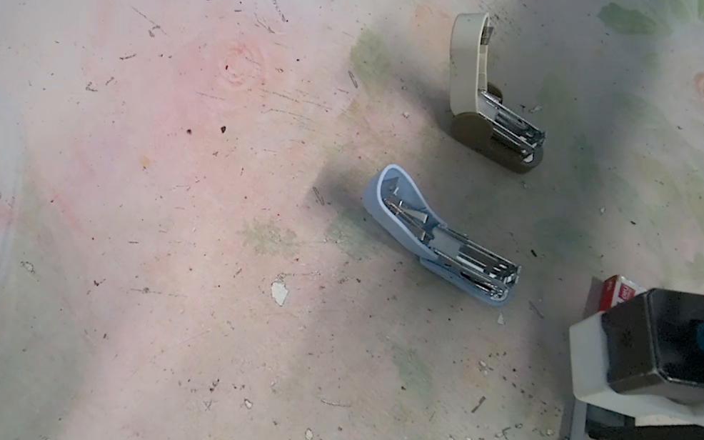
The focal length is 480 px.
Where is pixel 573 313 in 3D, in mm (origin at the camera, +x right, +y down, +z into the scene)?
(133, 57, 334)

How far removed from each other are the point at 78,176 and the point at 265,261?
0.12m

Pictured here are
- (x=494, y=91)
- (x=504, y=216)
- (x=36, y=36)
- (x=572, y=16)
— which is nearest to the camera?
(x=36, y=36)

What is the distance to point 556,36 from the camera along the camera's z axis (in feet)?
1.37

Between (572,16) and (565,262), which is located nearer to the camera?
(565,262)

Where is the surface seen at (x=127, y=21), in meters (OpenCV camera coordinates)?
(-0.145, -0.118, 0.296)

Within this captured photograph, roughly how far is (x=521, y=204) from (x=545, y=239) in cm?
2.6

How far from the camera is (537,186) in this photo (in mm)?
360

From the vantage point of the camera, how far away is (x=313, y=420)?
0.824 feet

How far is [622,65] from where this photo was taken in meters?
0.43

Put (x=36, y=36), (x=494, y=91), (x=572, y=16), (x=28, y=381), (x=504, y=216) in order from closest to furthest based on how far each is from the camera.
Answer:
(x=28, y=381) → (x=36, y=36) → (x=504, y=216) → (x=494, y=91) → (x=572, y=16)

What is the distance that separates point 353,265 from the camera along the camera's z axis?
291 mm

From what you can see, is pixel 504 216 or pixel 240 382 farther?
pixel 504 216

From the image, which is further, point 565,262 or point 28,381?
point 565,262

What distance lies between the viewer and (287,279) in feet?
0.90

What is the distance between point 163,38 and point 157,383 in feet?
0.66

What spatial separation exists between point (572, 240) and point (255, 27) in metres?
0.25

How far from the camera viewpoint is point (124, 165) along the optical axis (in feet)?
0.86

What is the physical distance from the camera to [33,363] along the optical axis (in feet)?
0.69

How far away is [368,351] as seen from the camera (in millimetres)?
276

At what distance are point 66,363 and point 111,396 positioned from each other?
0.092 feet

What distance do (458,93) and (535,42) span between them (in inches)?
4.65

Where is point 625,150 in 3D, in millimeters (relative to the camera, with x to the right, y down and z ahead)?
(187, -43, 399)
